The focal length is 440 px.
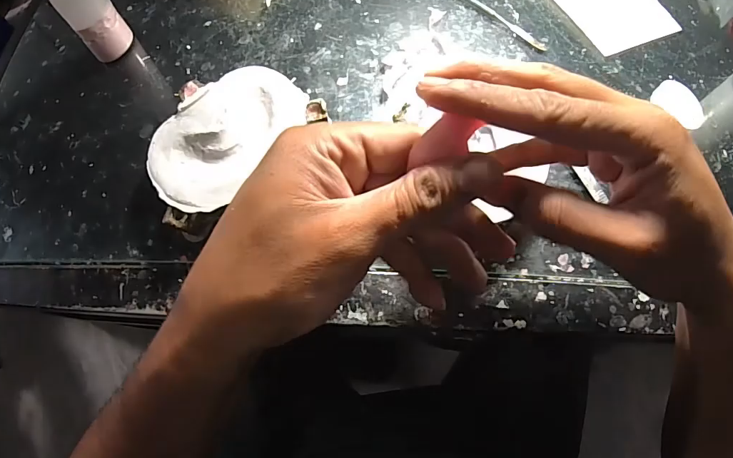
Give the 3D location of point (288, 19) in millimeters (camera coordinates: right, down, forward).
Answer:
(-63, -169, 320)

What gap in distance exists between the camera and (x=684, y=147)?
13.1cm

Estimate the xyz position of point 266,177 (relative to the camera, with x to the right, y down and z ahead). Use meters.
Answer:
(-0.038, -0.020, 0.164)

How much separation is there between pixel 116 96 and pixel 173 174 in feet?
0.432

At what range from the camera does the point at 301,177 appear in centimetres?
16.0

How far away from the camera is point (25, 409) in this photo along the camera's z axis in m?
0.923

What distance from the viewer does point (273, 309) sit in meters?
0.156

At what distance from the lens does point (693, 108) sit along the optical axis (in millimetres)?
274

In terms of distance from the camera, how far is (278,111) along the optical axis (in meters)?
0.263

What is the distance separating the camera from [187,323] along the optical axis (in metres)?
0.161

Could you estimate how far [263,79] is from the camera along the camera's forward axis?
0.885 feet

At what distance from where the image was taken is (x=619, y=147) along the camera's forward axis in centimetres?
14.0

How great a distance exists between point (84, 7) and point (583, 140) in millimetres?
350

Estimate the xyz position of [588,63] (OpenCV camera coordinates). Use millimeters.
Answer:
(173, -141, 305)

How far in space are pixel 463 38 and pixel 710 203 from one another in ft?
0.752

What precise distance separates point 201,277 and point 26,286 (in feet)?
0.773

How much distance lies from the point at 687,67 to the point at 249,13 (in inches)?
15.11
